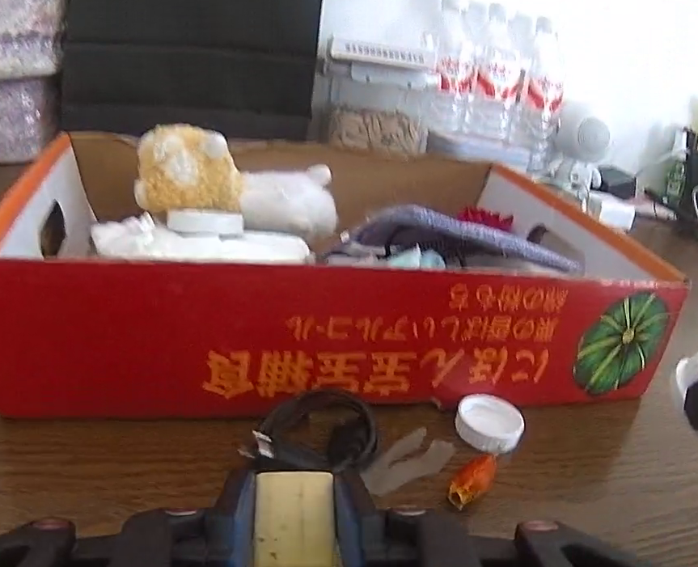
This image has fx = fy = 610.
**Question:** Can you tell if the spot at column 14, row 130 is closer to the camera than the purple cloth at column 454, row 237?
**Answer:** no

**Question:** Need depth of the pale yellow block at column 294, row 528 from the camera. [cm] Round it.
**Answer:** I'd estimate 12cm.

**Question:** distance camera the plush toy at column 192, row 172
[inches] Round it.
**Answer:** That's 12in.

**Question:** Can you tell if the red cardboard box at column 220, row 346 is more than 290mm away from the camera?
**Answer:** no

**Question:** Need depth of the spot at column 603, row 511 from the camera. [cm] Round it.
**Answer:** Maybe 22cm.

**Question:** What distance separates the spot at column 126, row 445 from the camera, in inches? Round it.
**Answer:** Roughly 8in.

